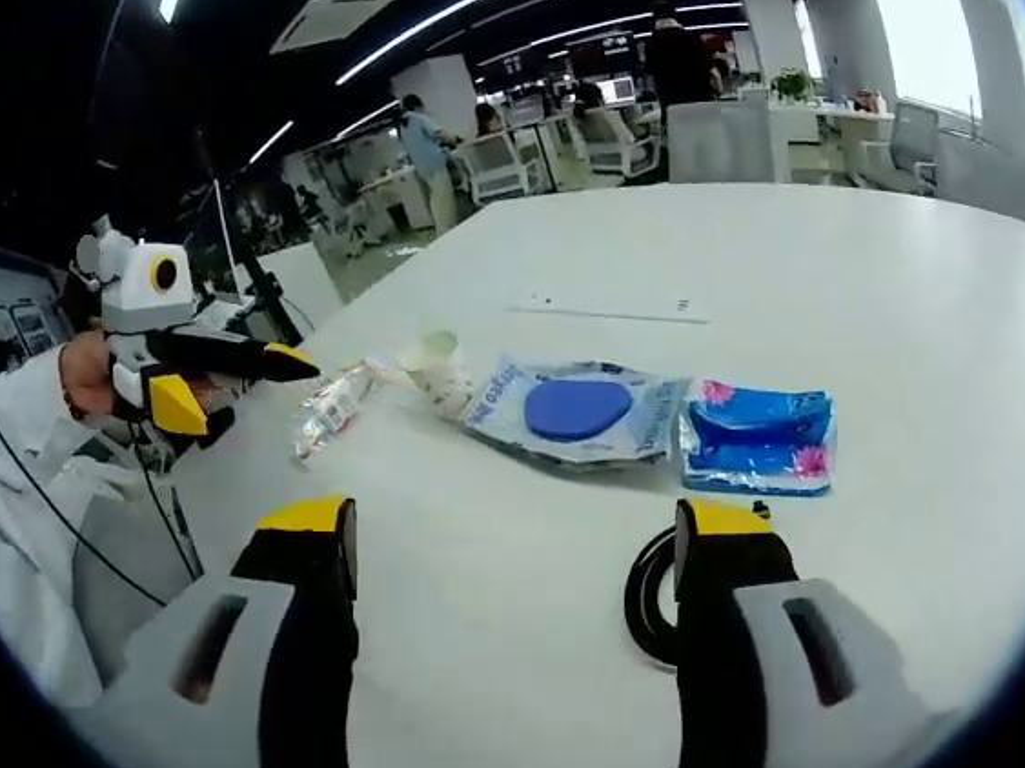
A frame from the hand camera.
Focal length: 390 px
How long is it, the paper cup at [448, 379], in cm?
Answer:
close to 8.7 cm
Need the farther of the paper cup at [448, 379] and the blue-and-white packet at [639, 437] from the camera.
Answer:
The paper cup is more distant.
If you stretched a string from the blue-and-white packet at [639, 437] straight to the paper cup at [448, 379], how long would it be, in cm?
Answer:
About 19.2 cm apart.
